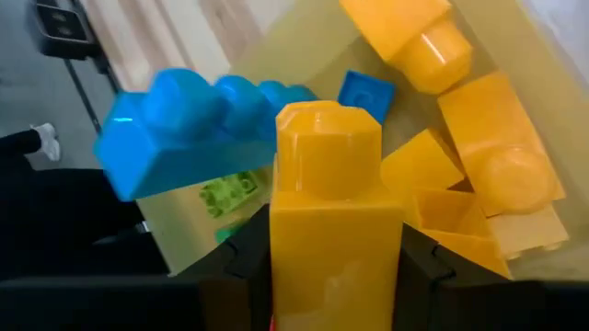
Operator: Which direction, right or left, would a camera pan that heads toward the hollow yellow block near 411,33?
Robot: Right
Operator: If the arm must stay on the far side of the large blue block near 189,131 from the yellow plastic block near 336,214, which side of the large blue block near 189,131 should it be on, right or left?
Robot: Left
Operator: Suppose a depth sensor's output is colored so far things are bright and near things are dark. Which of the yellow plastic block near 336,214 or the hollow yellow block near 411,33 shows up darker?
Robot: The yellow plastic block
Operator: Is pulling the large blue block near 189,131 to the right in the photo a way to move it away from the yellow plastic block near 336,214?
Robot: No
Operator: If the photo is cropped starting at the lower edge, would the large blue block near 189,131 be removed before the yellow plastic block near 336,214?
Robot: No
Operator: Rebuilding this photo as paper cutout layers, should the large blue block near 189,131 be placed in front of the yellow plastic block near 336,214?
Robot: No
